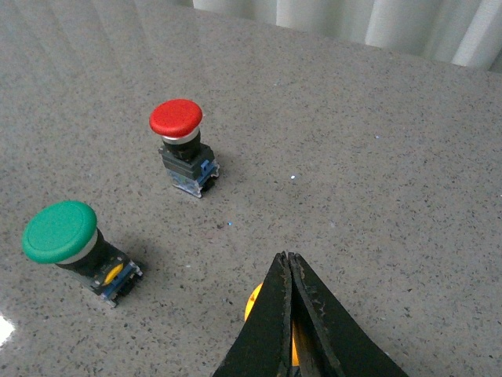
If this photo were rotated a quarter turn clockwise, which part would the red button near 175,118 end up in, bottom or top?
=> Top.
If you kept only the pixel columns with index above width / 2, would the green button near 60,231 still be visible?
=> No.
